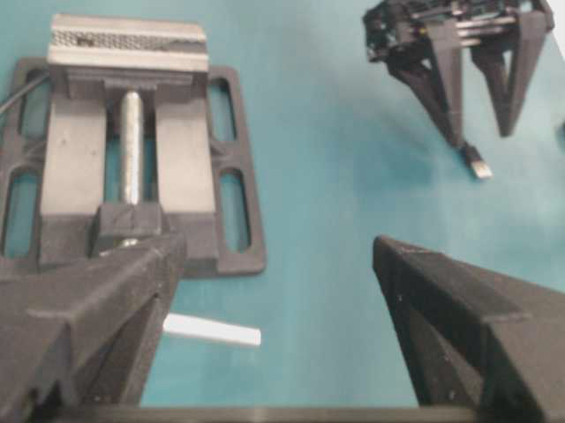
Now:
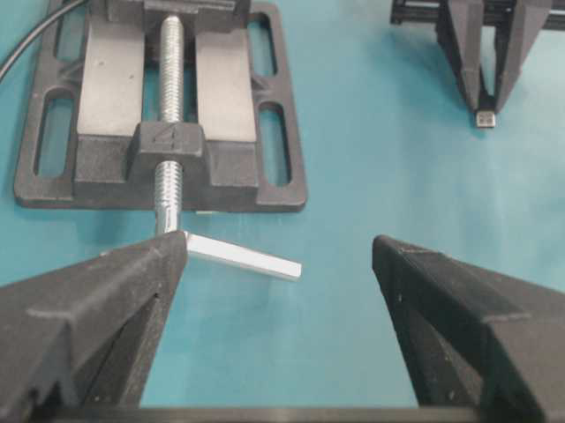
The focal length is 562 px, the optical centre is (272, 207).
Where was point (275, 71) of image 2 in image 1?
[235, 135]
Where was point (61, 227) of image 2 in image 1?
hidden
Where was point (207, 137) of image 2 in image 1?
[166, 211]
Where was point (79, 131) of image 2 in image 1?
[43, 212]
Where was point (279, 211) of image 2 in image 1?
[240, 277]
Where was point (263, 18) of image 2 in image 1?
[223, 82]
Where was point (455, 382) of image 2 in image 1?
on the gripper
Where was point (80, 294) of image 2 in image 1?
on the gripper
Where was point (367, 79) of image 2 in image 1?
[323, 139]
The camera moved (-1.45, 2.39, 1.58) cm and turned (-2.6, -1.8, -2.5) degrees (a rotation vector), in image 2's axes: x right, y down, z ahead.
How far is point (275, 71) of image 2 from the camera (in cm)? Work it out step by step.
Same point in image 1: (235, 135)
Lens distortion: small
Corrected for the turn = (235, 135) rotated by (2.6, 1.8, 2.5) degrees = (256, 108)
Disparity in y = 108 − 71 = 37 px
Pixels from centre = 108 − 207 = -99 px
Depth = (focal length × move down − pixels from centre × move ahead) ÷ disparity = (562 × 2.39 − (-99) × 1.58) ÷ 37 = (1343.18 − (-156.42)) ÷ 37 = 1499.6 ÷ 37 = 40.5 cm
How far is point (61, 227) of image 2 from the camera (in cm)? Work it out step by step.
Same point in image 1: hidden, so can't triangulate
Estimated depth ≈ 29.9 cm
